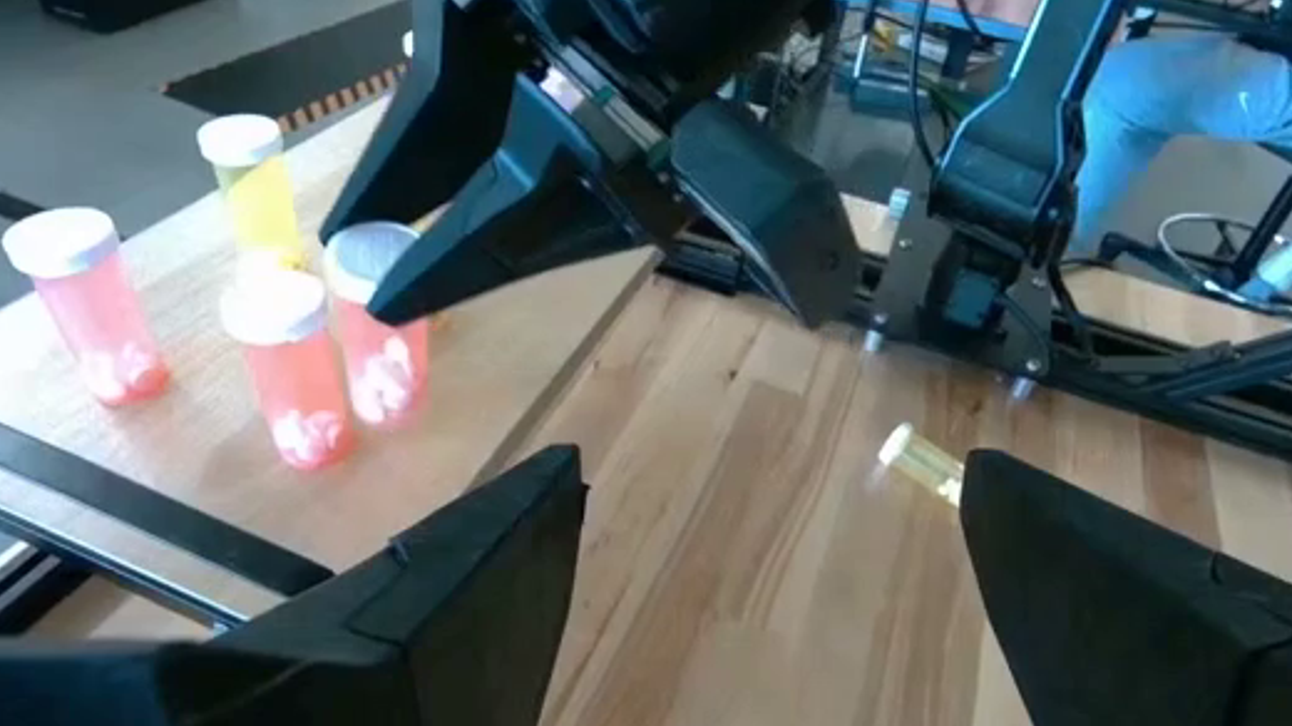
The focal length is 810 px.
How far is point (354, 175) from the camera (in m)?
0.216
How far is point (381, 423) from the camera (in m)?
0.272
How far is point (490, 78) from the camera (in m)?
0.215
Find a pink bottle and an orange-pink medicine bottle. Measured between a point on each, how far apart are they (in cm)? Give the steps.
Pink bottle: pixel (381, 351), depth ≈ 25.4 cm
Orange-pink medicine bottle: pixel (60, 242), depth ≈ 23.6 cm
Offset in the image plane ≈ 9.5 cm
Depth offset = 25.4 - 23.6 = 1.8 cm
Total distance = √(offset in the image plane² + depth offset²) = √(9.5² + 1.8²) = 9.7 cm
